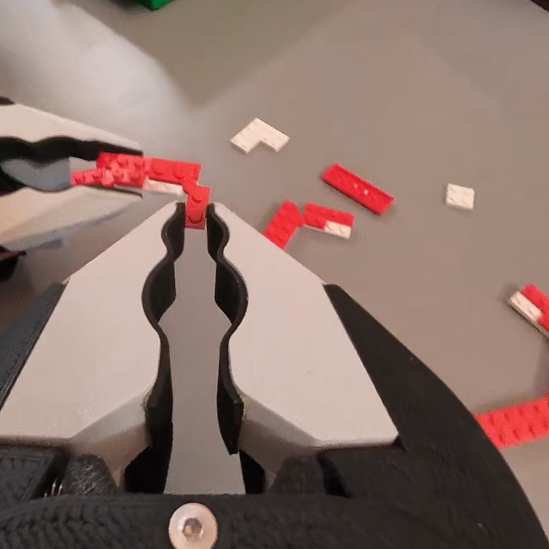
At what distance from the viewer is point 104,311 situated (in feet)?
0.28

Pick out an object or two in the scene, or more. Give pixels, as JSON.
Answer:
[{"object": "small red plate", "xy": [196, 209]}]

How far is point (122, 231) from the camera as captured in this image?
27.3 centimetres

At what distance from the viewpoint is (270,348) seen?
82mm

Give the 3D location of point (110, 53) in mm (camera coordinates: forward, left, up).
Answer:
(349, 154, 207)

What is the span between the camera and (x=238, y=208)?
0.29 m

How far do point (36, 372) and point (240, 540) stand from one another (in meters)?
0.04

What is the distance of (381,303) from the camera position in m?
0.27

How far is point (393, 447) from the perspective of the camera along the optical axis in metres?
0.07

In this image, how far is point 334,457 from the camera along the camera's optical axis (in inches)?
2.64

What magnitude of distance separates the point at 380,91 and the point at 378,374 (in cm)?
32.8

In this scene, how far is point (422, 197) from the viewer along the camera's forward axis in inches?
12.20

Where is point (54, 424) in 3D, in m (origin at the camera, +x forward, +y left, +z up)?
(0.063, 0.035, -0.024)
